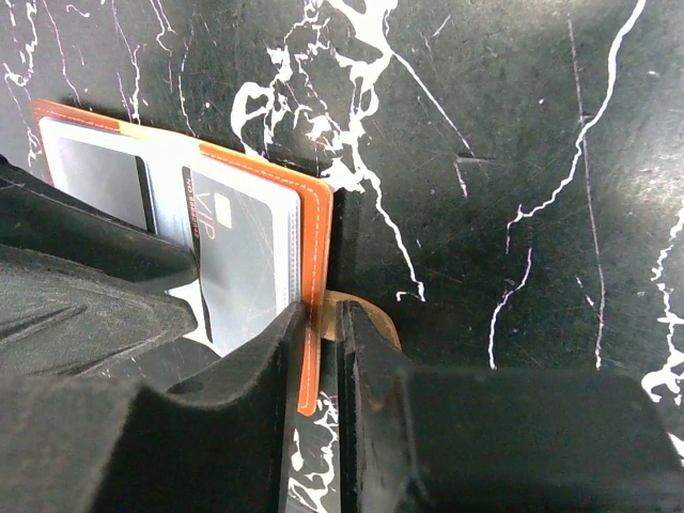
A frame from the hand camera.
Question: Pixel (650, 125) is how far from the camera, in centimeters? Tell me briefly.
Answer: Pixel (650, 125) sits 8.9 centimeters from the camera.

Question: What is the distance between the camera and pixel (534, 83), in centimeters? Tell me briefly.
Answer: Pixel (534, 83) appears at a camera distance of 9.6 centimeters.

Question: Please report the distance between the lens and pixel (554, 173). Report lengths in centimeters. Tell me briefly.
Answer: From the lens, pixel (554, 173) is about 10.2 centimeters away.

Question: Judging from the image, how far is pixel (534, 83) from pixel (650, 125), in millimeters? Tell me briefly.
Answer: The straight-line distance between pixel (534, 83) and pixel (650, 125) is 26 millimeters.

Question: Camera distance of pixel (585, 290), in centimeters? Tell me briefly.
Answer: From the lens, pixel (585, 290) is about 11.0 centimeters away.

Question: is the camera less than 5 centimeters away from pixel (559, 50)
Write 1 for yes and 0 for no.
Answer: 0

